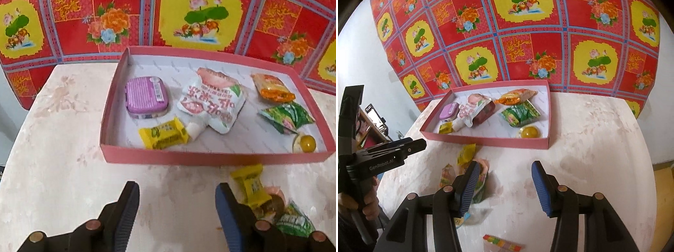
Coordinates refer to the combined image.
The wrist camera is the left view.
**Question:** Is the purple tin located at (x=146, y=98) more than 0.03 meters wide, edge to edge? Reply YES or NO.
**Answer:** YES

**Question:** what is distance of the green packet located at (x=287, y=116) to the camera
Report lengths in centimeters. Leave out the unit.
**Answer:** 22.1

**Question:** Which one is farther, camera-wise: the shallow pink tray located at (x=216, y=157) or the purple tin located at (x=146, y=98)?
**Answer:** purple tin

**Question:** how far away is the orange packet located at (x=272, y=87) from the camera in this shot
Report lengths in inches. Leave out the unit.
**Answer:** 8.9

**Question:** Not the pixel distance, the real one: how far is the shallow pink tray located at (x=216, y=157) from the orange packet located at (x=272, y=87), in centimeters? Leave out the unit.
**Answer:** 12.6

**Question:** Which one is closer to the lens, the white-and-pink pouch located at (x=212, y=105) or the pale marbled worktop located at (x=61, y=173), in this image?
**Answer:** pale marbled worktop

